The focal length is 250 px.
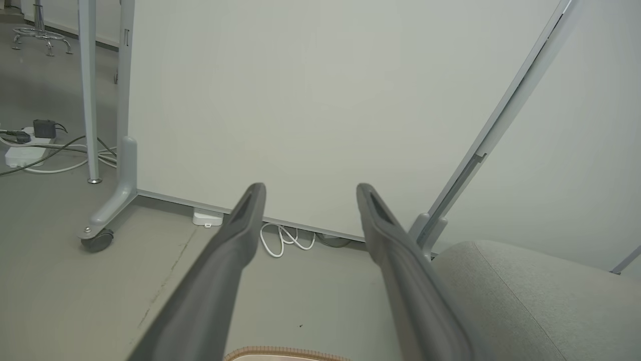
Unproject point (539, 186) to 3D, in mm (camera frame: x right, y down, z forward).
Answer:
(769, 47, 839)

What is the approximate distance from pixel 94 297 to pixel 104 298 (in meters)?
0.021

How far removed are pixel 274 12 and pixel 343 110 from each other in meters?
0.282

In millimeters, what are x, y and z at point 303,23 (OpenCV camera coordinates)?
(-41, -349, 565)

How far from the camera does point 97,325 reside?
18.44 inches

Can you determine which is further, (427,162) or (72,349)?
(427,162)

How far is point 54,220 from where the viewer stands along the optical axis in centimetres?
62.7

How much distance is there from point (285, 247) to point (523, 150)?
83.8cm

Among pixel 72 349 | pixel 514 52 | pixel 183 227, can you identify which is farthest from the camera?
pixel 183 227

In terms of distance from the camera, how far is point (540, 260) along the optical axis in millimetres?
559

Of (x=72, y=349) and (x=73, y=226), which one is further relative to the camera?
(x=73, y=226)

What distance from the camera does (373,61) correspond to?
61.7 cm

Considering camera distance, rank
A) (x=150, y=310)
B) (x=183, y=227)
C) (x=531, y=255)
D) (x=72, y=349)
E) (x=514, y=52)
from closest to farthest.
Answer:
(x=72, y=349) → (x=150, y=310) → (x=531, y=255) → (x=514, y=52) → (x=183, y=227)

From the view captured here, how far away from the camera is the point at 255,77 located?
613mm

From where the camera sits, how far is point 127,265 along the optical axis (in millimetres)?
596

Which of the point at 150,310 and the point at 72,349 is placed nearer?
the point at 72,349

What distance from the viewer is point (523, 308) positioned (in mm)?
432

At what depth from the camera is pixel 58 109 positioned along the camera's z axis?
1120 millimetres

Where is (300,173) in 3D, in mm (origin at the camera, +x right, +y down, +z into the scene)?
(-62, 0, 749)

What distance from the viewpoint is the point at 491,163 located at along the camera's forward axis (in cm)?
79.1

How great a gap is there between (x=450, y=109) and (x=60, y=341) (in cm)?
103.2

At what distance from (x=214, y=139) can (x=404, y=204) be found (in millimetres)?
638

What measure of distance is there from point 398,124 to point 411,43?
206mm
